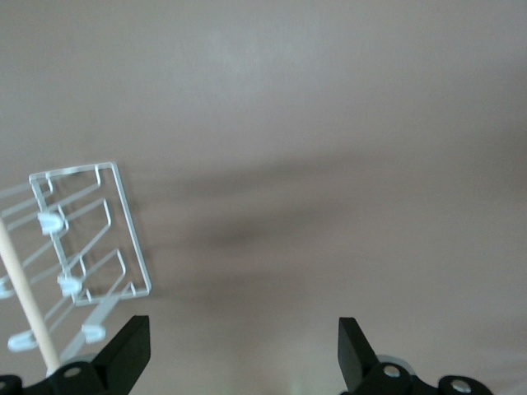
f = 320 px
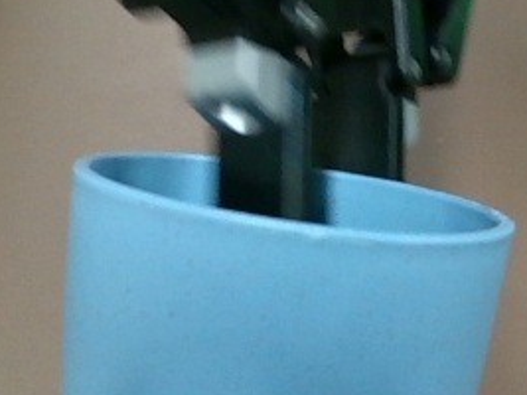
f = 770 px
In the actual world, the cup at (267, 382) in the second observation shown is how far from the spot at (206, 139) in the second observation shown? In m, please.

0.446

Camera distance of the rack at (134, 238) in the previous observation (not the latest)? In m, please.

0.524

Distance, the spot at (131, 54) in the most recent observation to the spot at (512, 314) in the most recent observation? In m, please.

0.336

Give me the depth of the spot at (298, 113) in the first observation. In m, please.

0.476

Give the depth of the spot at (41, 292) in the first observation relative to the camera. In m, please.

0.549

